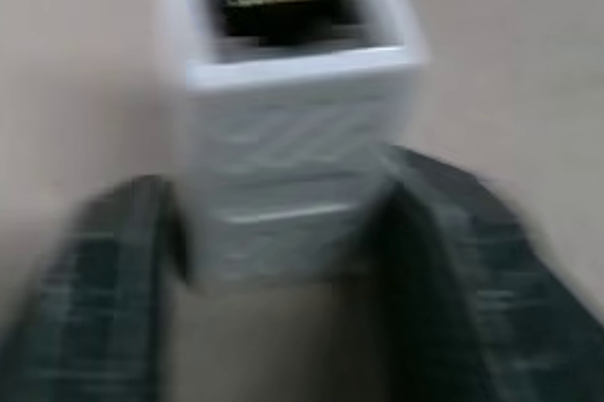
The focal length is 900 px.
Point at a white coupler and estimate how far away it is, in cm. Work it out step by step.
Location: (289, 107)
Edge pixels: (176, 121), (409, 96)
Span in pixels = √((409 - 176)² + (121 - 96)²) = 234 px
Physical span ≈ 2.2 cm
Depth = focal length × physical span / span in pixels = 900 × 2.2 / 234 = 8.5 cm
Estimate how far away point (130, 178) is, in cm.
9.7
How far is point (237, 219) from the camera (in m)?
0.095
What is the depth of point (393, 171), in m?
0.095
